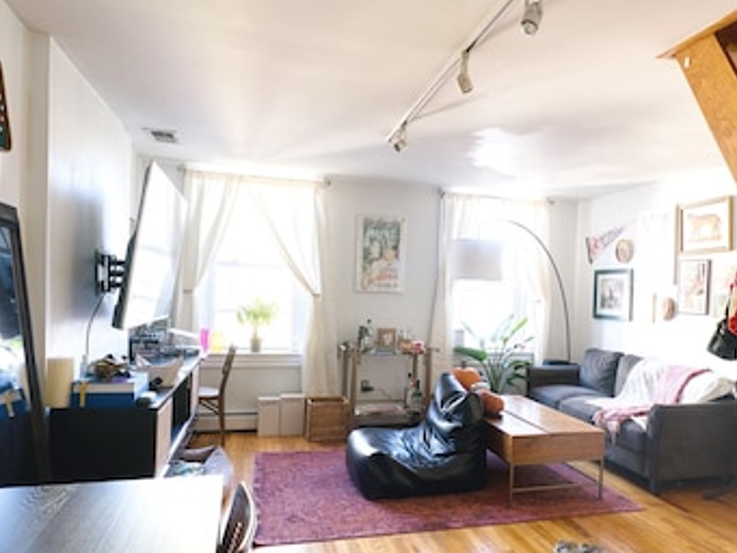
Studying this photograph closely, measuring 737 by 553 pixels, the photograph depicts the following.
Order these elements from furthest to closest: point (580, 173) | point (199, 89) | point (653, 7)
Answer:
point (580, 173) → point (199, 89) → point (653, 7)

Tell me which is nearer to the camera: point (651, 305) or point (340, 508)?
point (340, 508)

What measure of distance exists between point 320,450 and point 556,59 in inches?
144

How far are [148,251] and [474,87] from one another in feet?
6.54

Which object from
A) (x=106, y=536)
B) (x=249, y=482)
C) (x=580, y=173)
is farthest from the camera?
(x=580, y=173)

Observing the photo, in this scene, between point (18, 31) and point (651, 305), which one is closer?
point (18, 31)

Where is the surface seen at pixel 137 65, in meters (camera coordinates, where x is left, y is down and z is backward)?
(1.11, -1.04, -3.02)

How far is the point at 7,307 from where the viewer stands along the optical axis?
7.47 ft

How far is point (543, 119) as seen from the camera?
10.9 feet

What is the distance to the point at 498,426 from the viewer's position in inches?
147

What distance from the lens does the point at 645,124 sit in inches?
128

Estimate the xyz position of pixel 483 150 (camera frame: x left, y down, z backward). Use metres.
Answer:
(-0.89, -0.94, -4.16)

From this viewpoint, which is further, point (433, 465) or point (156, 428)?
point (433, 465)

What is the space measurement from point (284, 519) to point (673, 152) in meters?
3.60

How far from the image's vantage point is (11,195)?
2.50 m

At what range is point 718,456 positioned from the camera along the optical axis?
3582 millimetres

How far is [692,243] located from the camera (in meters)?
4.30

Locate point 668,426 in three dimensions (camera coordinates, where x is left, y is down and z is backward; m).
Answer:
(-2.08, 1.03, -3.53)

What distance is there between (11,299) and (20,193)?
0.53 m

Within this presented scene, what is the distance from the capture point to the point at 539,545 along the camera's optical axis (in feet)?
9.51

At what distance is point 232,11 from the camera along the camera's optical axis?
233 centimetres

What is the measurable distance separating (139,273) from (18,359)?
0.91 m

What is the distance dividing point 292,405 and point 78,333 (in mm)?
2461
